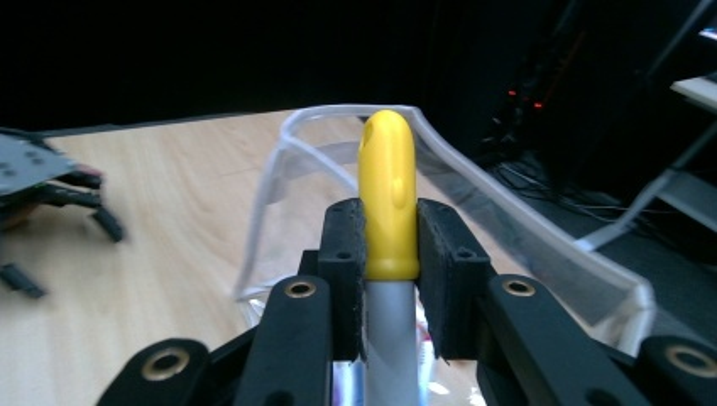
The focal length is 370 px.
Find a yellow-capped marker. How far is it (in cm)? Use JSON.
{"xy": [386, 151], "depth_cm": 10.7}
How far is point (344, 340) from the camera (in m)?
0.076
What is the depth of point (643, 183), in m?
1.785
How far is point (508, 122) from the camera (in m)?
1.881
